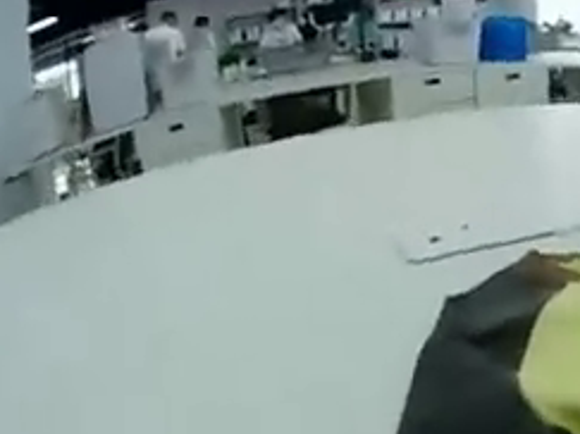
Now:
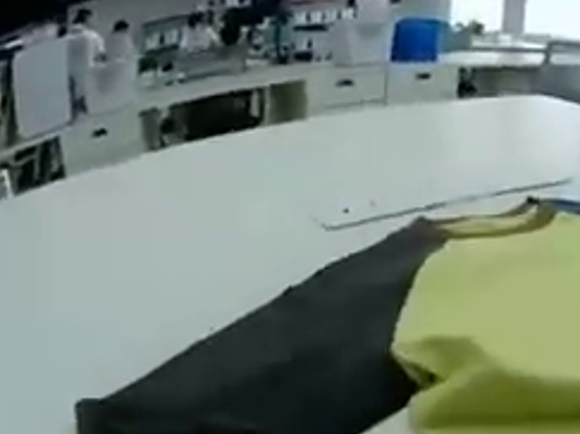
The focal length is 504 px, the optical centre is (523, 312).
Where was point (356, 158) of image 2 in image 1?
[450, 169]
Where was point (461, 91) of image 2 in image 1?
[553, 94]
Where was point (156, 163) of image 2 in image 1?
[229, 166]
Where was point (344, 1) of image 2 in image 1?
out of view
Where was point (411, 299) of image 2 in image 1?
[531, 365]
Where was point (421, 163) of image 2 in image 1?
[524, 178]
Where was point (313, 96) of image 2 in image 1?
[400, 95]
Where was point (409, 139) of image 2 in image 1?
[508, 148]
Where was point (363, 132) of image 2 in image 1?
[456, 138]
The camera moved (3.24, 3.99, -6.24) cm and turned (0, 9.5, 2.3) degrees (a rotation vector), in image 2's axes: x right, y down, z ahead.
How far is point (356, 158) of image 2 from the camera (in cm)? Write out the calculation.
Same point in image 1: (450, 169)
Lens distortion: too large to triangulate
Estimated depth ≈ 63.6 cm
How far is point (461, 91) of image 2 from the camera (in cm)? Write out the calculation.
Same point in image 1: (553, 94)
Lens distortion: too large to triangulate
Estimated depth ≈ 313.0 cm
